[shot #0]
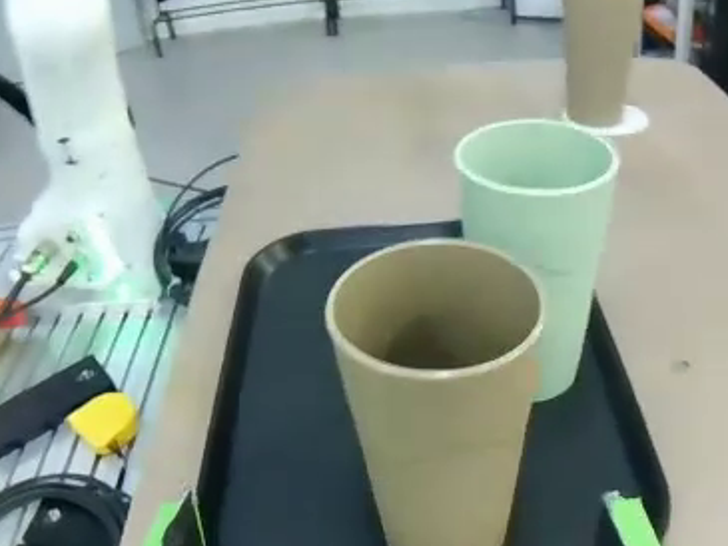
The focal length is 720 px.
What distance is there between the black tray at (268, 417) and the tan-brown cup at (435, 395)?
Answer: 22.3 cm
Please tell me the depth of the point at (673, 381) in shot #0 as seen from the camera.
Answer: 44.2 cm
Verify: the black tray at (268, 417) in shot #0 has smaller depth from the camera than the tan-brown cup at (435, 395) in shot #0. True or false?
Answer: False
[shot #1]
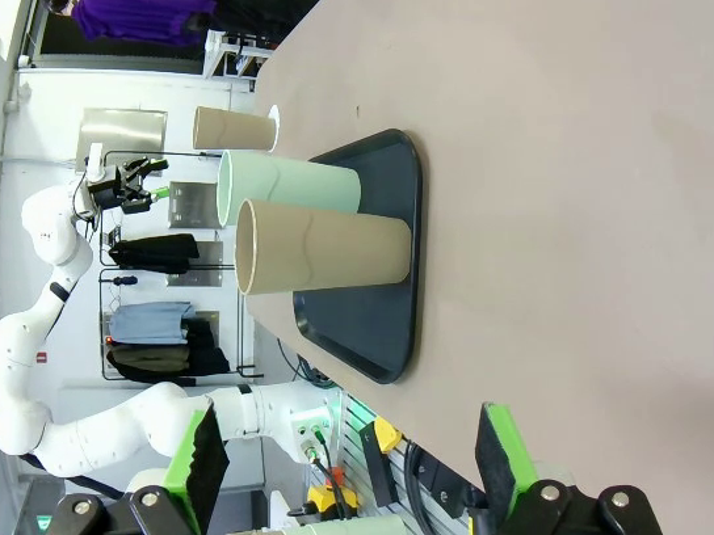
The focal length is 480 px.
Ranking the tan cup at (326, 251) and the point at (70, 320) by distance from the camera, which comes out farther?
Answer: The point at (70, 320)
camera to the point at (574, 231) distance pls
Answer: 28.6 cm
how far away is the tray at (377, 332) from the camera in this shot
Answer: 51.6 cm
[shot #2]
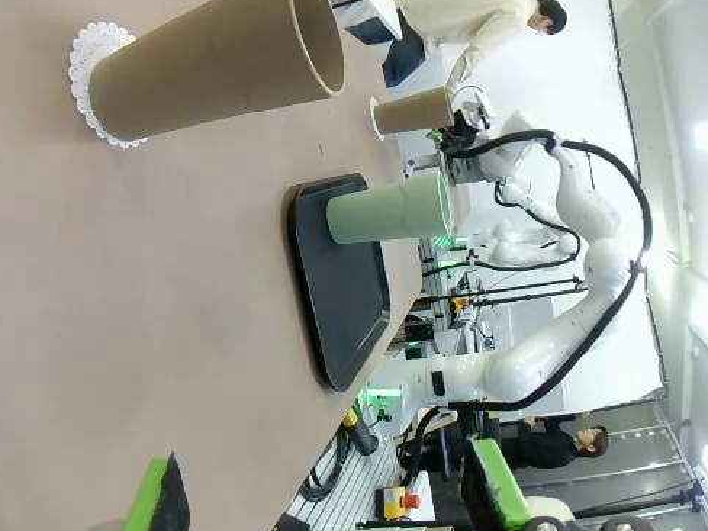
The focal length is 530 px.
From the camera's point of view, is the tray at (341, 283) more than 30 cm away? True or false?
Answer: True
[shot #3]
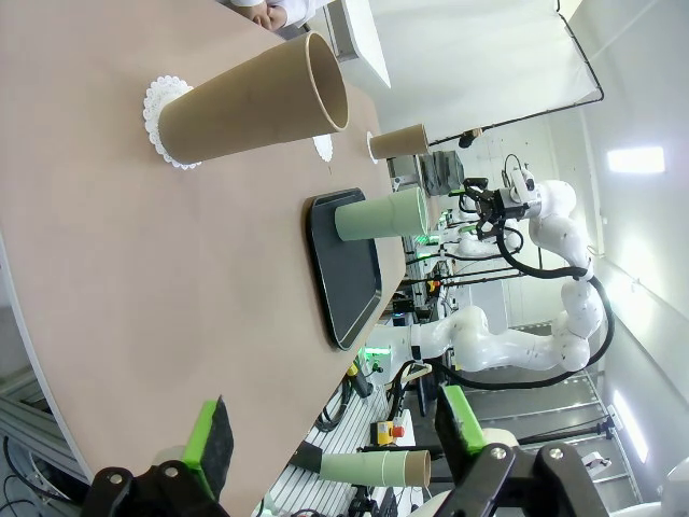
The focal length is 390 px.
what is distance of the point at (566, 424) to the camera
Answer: 356.2 cm
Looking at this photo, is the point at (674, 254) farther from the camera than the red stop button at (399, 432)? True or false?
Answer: True
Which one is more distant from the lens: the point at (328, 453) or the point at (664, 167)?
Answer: The point at (664, 167)
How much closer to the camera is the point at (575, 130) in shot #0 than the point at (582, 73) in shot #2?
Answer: 291.4 cm
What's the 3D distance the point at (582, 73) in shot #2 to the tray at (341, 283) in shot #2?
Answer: 334.9 cm
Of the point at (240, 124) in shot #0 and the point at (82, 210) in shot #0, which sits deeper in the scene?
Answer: The point at (240, 124) in shot #0
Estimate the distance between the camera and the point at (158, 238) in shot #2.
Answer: 37.3 cm
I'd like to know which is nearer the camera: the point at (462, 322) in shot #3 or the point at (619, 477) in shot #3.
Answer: The point at (462, 322) in shot #3
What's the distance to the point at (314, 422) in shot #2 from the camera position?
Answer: 58.5 cm
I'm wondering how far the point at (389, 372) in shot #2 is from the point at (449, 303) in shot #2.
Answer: 169.2 cm
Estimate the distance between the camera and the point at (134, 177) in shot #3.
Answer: 28.6 cm
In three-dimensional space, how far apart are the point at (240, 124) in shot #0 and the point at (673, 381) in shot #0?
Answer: 267.8 cm
